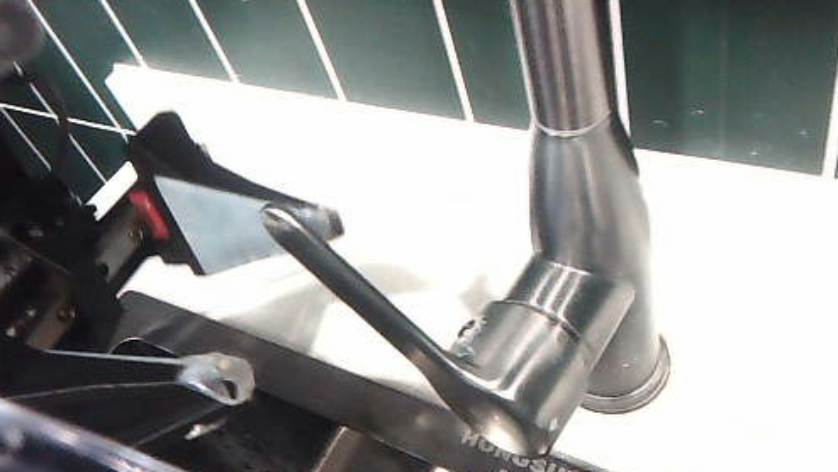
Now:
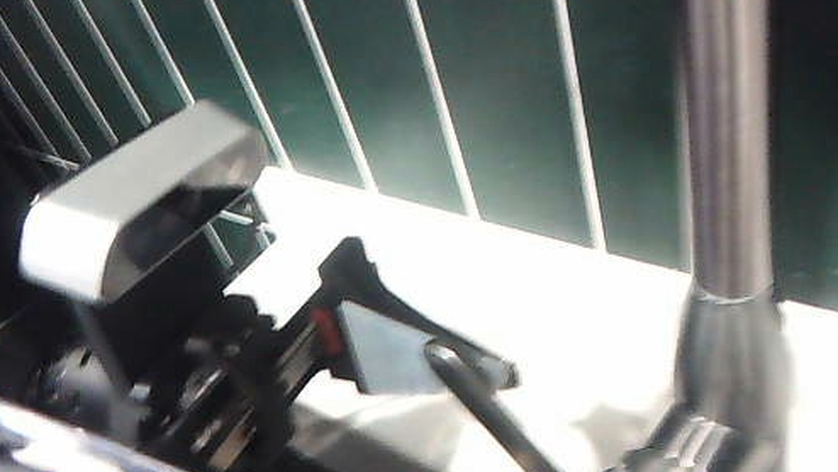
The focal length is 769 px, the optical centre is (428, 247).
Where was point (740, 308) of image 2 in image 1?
[583, 140]
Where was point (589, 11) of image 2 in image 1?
out of view
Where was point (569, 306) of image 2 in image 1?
[444, 184]
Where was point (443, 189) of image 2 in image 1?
[306, 73]
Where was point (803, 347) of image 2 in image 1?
[665, 194]
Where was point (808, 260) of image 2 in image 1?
[665, 107]
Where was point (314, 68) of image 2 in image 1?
out of view
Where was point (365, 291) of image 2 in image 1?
[201, 164]
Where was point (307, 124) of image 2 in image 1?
[154, 13]
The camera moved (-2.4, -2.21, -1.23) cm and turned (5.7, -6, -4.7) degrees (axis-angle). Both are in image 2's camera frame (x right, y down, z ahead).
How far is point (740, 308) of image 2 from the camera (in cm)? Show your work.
Same point in image 1: (583, 140)
Lens distortion: small
Without the rotation = (583, 140) rotated by (-5.7, 6, 4.7) degrees = (673, 232)
Disparity in y = 232 − 308 = -76 px
Pixels from centre = 232 − 247 = -15 px
Depth = (focal length × move down − pixels from centre × move ahead) ÷ disparity = (769 × (-2.21) − (-15) × (-1.23)) ÷ (-76) = (-1699.49 − 18.45) ÷ (-76) = -1717.94 ÷ (-76) = 22.6 cm
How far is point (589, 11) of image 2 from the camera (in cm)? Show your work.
Same point in image 1: out of view, so can't triangulate
Depth by eye ≈ 29.7 cm
